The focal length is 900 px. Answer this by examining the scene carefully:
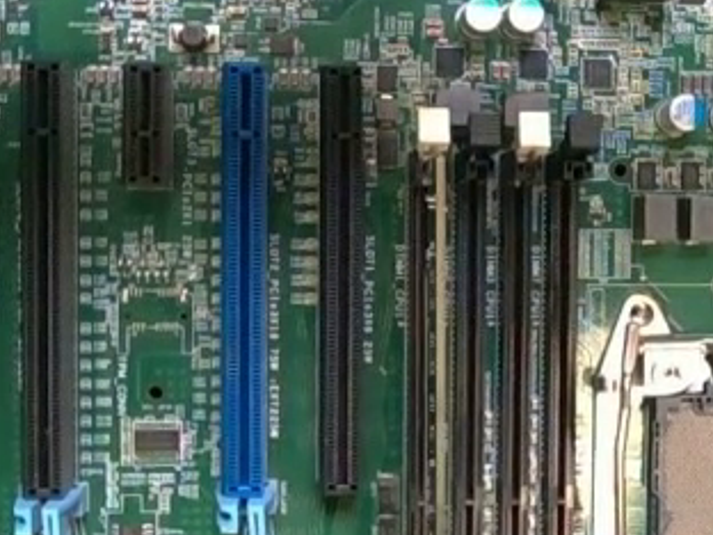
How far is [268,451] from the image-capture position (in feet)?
0.657

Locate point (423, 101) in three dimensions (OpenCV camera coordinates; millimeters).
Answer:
(15, -37, 199)

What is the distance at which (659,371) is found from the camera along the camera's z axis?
0.203m

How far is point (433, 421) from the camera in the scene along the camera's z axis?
0.200 meters

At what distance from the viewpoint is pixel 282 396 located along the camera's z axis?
0.200m

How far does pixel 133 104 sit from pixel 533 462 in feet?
0.385

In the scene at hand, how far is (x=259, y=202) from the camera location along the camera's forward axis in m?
0.191

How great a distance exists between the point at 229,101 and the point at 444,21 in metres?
0.051

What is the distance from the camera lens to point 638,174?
0.202 meters

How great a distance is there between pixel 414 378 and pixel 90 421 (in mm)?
71

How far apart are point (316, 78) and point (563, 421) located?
0.309ft

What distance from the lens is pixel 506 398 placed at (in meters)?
0.202

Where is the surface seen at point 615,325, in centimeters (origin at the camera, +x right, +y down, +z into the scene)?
(5.9, 1.3, 20.3)

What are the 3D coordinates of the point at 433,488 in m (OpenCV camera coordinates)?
(0.017, 0.049, 0.202)

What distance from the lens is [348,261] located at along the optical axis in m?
0.197

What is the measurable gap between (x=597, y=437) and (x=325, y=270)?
0.072 m

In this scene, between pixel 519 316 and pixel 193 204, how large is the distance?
3.00 inches

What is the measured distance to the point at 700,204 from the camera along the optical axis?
19.9 centimetres
